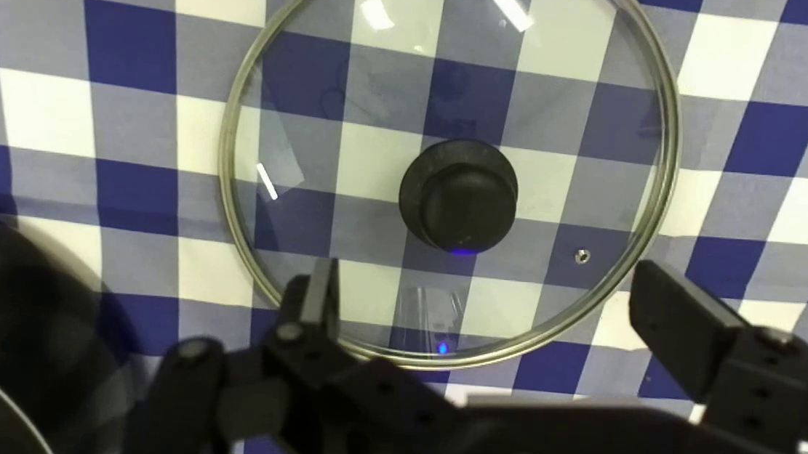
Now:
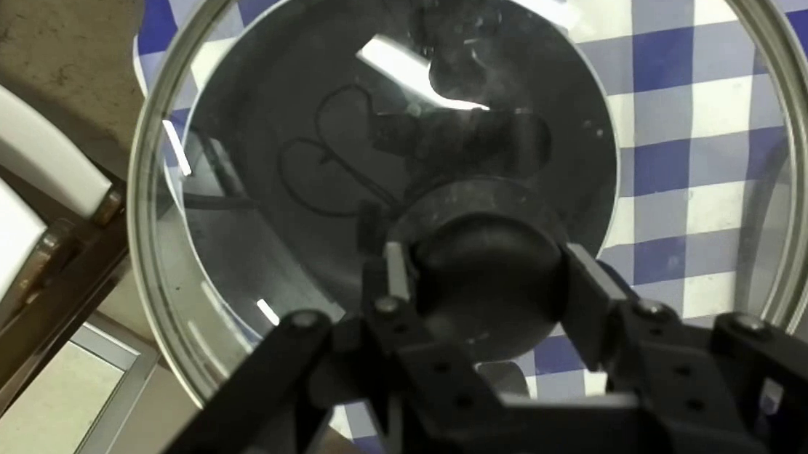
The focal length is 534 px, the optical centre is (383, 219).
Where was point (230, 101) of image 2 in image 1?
out of view
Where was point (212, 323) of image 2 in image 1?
out of view
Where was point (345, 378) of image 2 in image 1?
on the gripper
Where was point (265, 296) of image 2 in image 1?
out of view
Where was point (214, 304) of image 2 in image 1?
out of view
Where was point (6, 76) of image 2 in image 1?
out of view
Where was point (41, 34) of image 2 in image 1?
out of view
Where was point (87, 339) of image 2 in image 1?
out of view
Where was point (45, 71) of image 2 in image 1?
out of view
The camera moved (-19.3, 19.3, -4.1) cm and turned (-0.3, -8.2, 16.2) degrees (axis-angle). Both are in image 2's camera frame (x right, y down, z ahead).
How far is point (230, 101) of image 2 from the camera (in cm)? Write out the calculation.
In image 1: out of view, so can't triangulate
Depth by eye: about 19.4 cm
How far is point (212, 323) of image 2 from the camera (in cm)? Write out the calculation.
In image 1: out of view, so can't triangulate
Depth by eye: about 21.9 cm
